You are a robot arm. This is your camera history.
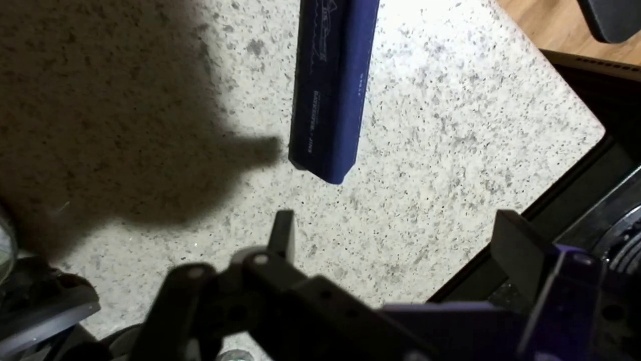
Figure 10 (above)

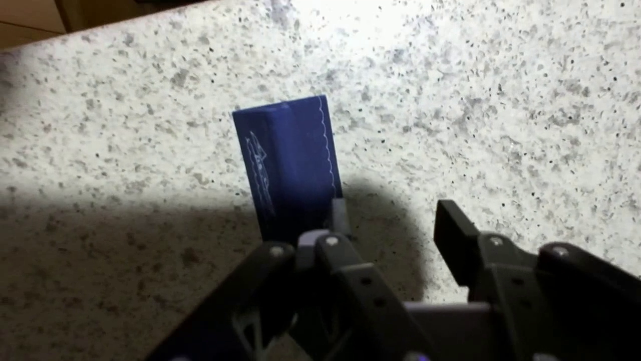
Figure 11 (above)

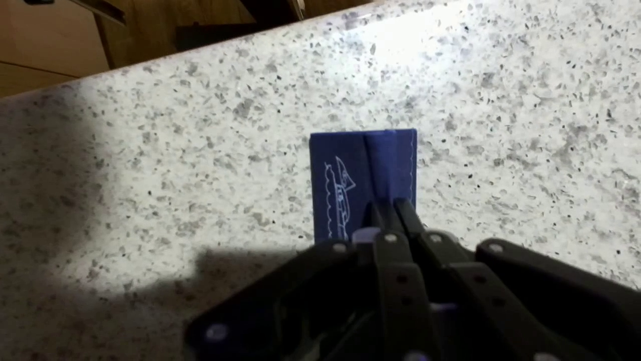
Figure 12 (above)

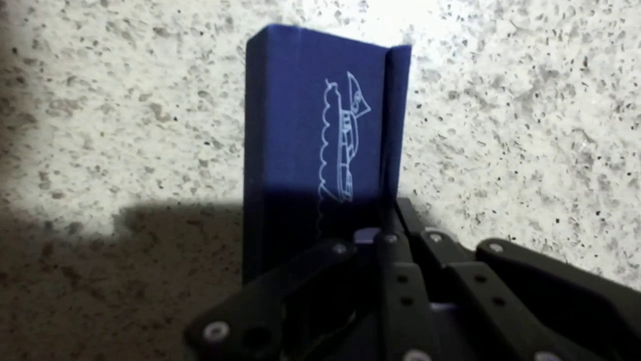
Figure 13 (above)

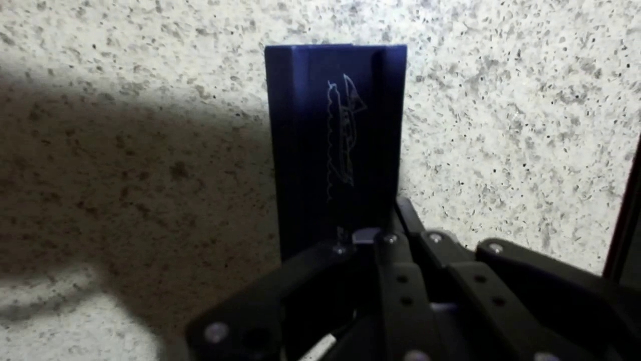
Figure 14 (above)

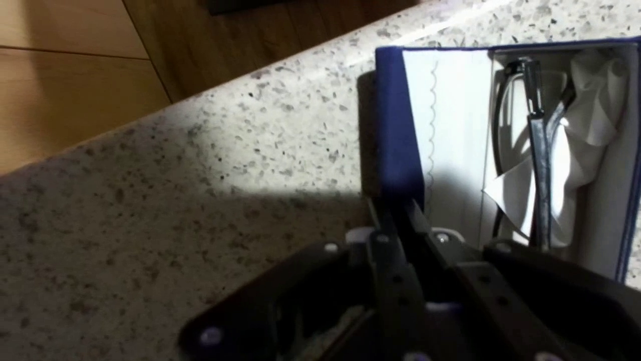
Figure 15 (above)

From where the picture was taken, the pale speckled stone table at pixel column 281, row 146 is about 19.7 cm away.
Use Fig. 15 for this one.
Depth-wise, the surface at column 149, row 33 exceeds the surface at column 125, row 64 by 14.3 cm.
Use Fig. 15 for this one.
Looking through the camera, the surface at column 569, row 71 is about 17.3 cm away.
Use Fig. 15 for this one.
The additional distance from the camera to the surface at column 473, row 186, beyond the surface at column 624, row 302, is 9.6 cm.
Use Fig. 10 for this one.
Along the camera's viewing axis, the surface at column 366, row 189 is 39.4 cm out.
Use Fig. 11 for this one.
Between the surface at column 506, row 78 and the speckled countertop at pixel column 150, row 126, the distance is 24.9 cm.
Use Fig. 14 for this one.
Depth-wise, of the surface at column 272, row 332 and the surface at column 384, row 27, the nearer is the surface at column 272, row 332.
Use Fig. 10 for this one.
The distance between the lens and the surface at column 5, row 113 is 31.6 cm.
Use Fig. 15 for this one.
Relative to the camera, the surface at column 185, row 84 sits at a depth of 104.8 cm.
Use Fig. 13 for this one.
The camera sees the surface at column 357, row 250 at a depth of 12.6 cm.
